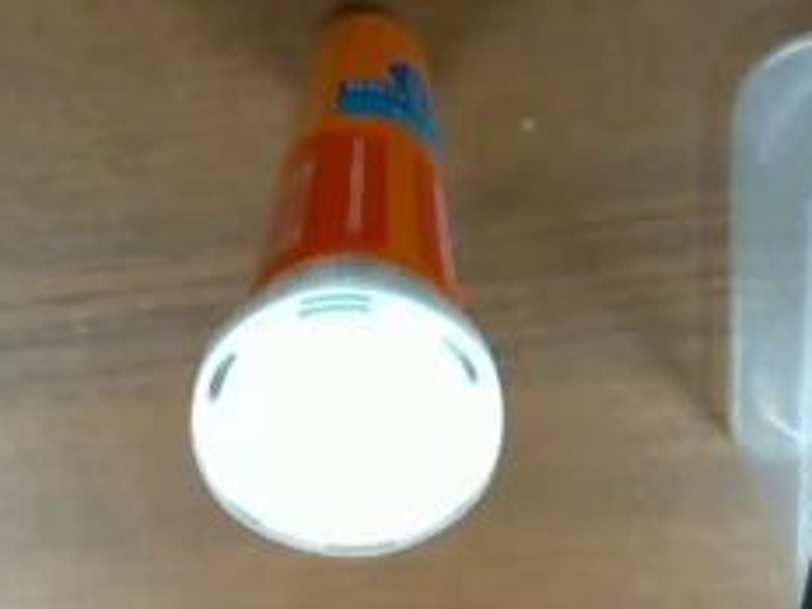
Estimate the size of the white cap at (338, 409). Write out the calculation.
Real span ≈ 3.4 cm
Edges: (194, 409), (502, 409)
Span in pixels = 502 − 194 = 308 px
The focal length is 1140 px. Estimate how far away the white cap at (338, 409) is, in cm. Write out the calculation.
Distance from the camera = focal length × real span / span in pixels = 1140 × 3.4 / 308 = 12.6 cm
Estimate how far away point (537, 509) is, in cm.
29.5
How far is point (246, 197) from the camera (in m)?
0.27
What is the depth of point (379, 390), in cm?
12.5
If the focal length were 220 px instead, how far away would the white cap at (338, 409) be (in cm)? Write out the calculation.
Distance from the camera = focal length × real span / span in pixels = 220 × 3.4 / 308 = 2.4 cm
